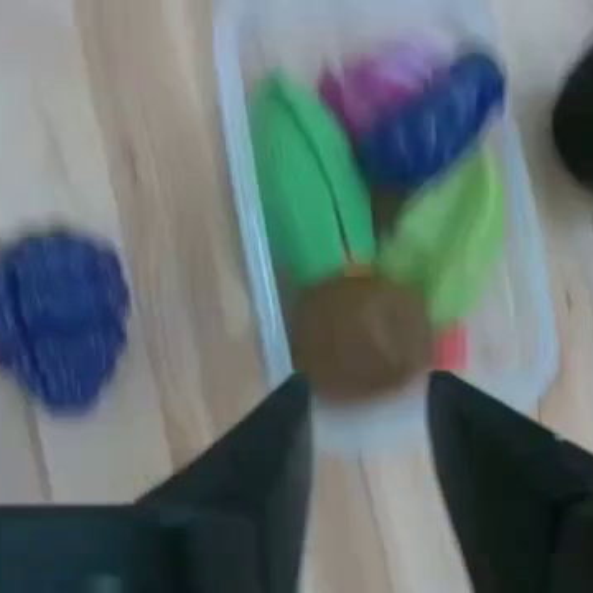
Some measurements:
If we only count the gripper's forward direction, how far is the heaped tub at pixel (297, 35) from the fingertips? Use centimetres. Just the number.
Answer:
18.8
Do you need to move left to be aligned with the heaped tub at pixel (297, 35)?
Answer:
Yes.
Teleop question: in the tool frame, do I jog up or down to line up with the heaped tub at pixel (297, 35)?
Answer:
up
